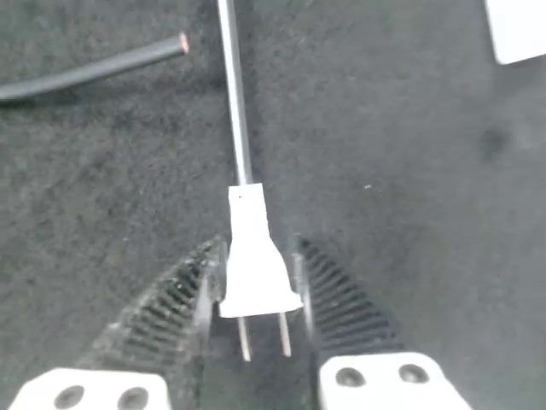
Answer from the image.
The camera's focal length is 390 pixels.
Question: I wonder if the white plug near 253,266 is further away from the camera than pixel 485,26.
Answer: no

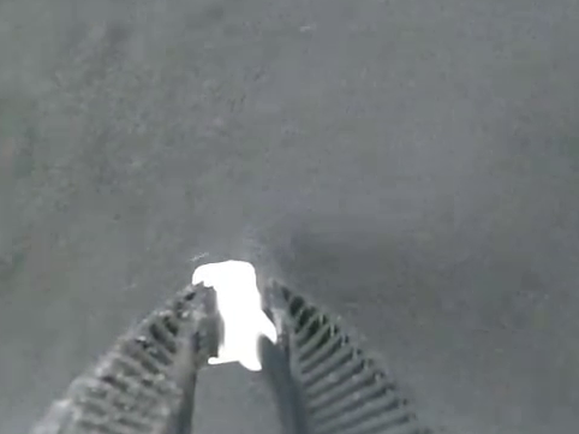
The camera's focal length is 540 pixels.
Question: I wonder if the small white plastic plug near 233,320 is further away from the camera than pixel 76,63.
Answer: no

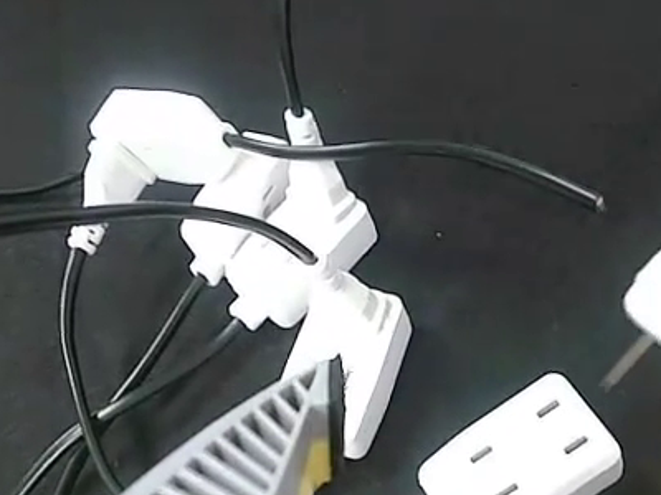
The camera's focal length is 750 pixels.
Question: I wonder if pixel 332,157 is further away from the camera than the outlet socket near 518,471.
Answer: yes

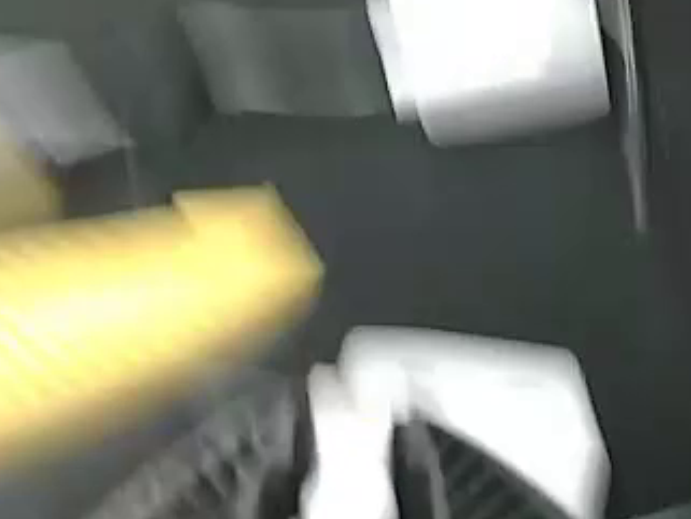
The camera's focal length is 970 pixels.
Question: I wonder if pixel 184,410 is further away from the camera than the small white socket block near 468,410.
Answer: yes

